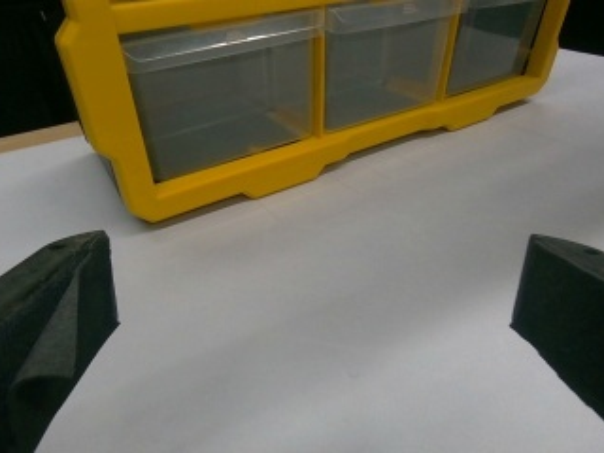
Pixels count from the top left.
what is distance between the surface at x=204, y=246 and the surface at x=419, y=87 21.1 cm
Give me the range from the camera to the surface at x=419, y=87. 32.5 cm
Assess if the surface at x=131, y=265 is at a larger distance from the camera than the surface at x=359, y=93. no
